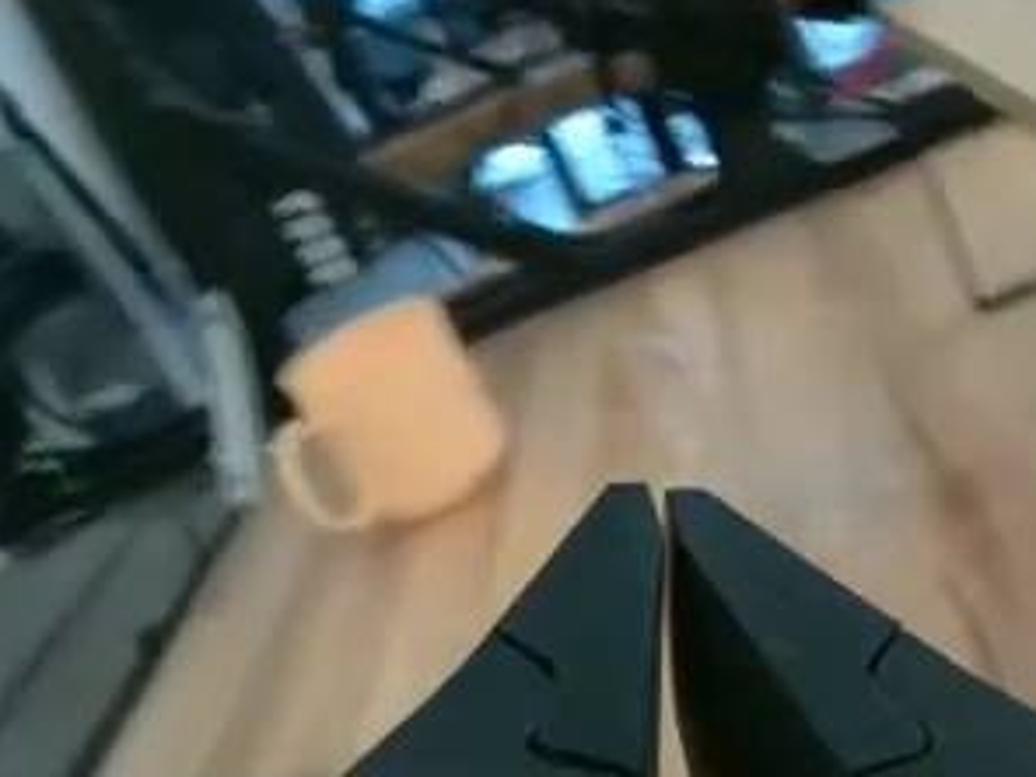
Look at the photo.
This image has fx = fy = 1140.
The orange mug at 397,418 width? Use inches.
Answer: 4.3 in
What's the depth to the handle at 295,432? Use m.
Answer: 0.529 m
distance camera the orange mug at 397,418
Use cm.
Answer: 54.0 cm
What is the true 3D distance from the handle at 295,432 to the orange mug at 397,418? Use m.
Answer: 0.047 m
